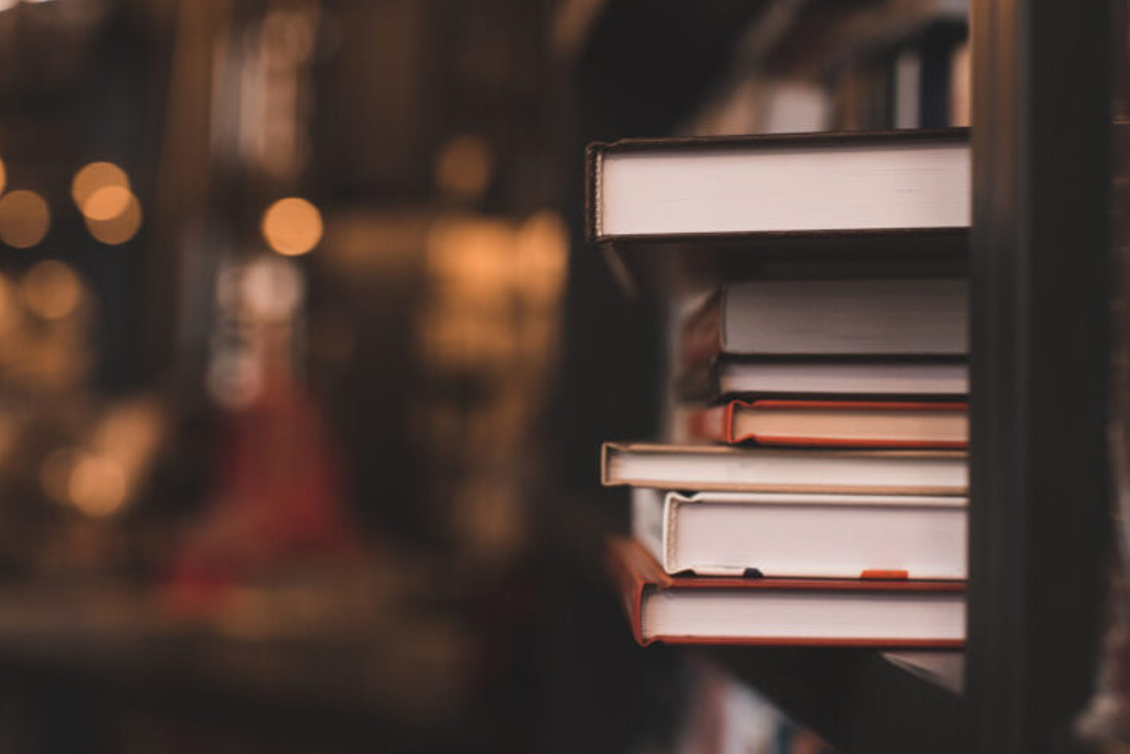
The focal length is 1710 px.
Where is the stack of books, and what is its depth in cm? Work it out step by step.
Position in the image: (795, 385)
Edge pixels: (786, 135), (805, 642)
Span in pixels = √((805 - 786)² + (642 - 135)²) = 507 px
Actual span ≈ 19.6 cm
Depth = focal length × actual span / span in pixels = 1710 × 19.6 / 507 = 66.1 cm
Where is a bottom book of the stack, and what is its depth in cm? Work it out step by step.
Position in the image: (782, 608)
Edge pixels: (622, 595), (964, 621)
Span in pixels = √((964 - 622)² + (621 - 595)²) = 343 px
Actual span ≈ 13.1 cm
Depth = focal length × actual span / span in pixels = 1710 × 13.1 / 343 = 65.3 cm
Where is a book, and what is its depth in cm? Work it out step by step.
Position in the image: (776, 202)
Edge pixels: (587, 212), (967, 196)
Span in pixels = √((967 - 587)² + (212 - 196)²) = 380 px
Actual span ≈ 14.4 cm
Depth = focal length × actual span / span in pixels = 1710 × 14.4 / 380 = 64.8 cm
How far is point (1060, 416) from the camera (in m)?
0.535
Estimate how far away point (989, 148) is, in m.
0.556
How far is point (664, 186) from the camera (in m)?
0.655
